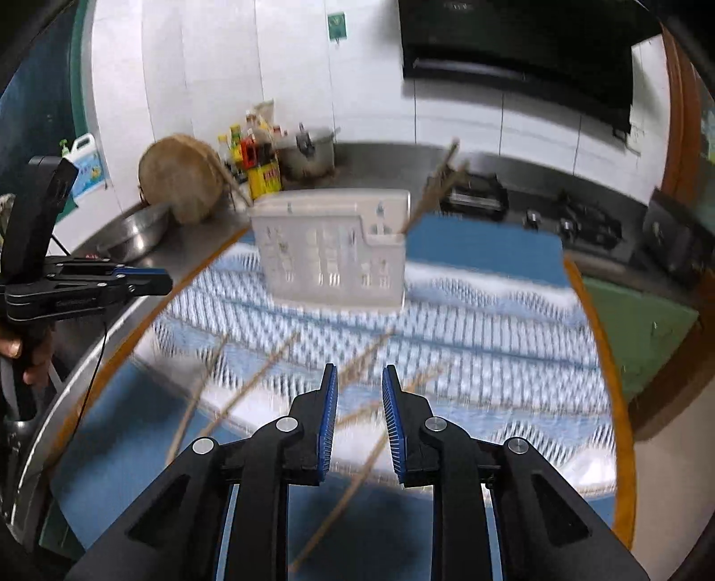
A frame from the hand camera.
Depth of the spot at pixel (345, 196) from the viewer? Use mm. 328
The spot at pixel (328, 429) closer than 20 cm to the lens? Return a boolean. True
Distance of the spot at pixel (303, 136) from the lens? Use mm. 766
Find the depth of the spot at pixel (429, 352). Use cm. 31.1
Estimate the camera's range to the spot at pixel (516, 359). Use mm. 287
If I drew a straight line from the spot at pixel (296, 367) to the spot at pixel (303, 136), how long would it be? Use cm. 77.5
